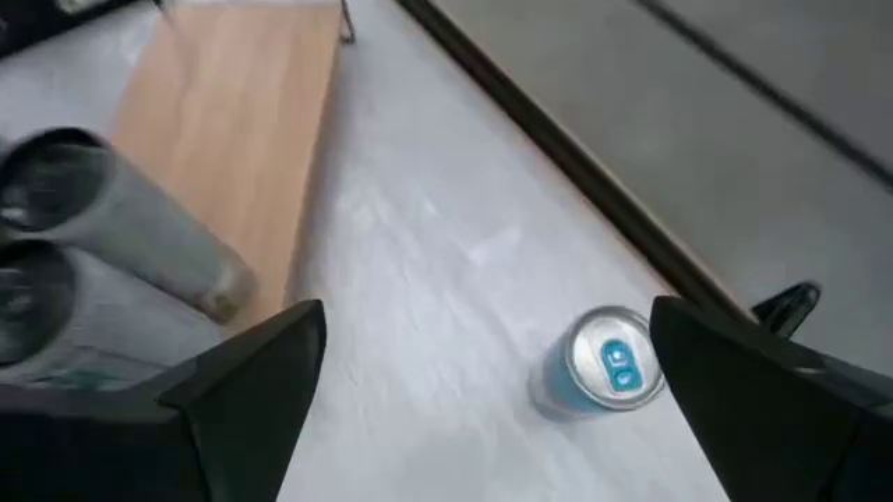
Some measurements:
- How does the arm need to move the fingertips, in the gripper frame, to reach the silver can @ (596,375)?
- right: 6.6 cm, then down: 8.5 cm, then forward: 9.6 cm
